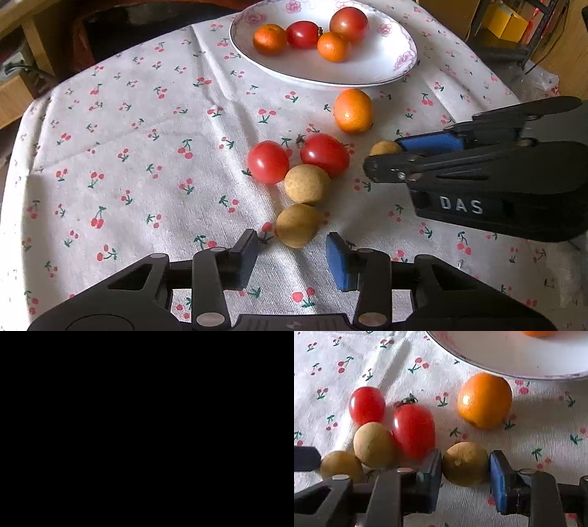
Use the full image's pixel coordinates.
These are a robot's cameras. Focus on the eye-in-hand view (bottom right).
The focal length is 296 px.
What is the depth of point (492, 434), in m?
0.18
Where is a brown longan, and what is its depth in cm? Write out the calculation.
Pixel: (464, 463)
Edge pixels: (465, 441), (465, 486)
Apparent size = 486 − 441 = 45 px
Physical size ≈ 2.1 cm
Depth = focal length × physical size ÷ apparent size = 296 × 2.1 ÷ 45 = 13.8 cm
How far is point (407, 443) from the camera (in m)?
0.17
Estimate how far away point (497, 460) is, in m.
0.12
